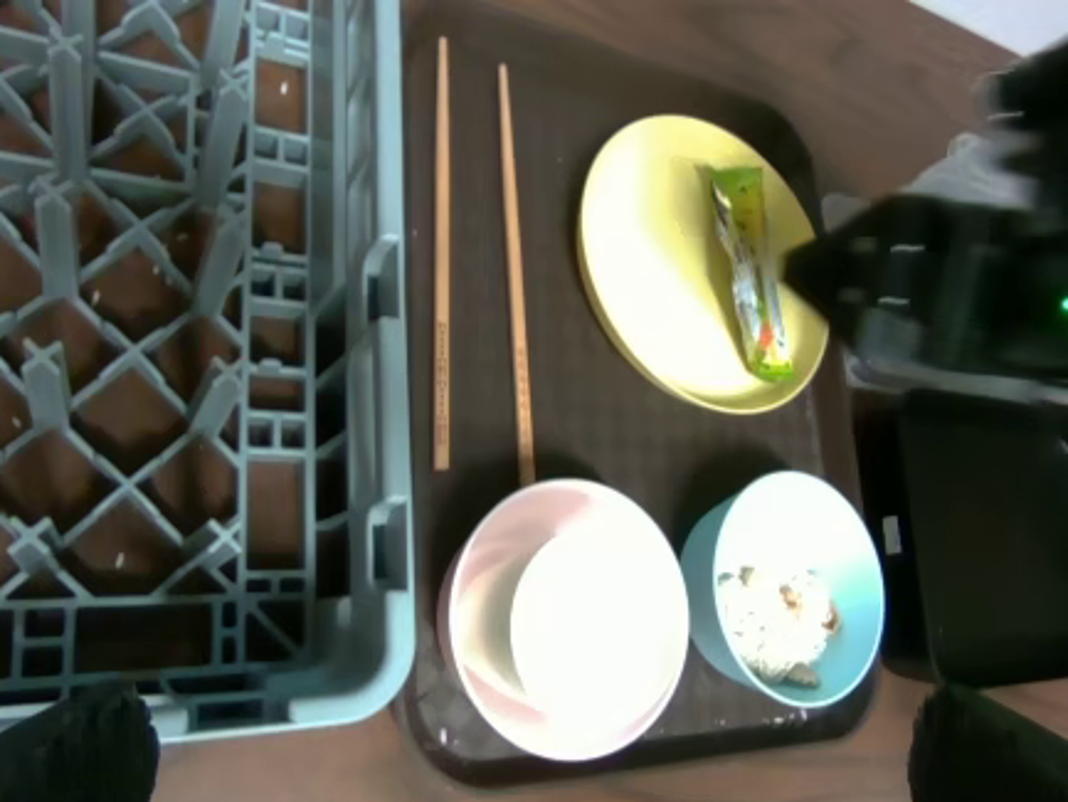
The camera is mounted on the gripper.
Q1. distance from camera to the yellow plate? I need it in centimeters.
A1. 47.2 cm

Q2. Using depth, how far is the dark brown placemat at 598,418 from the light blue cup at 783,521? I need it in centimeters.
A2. 12.3 cm

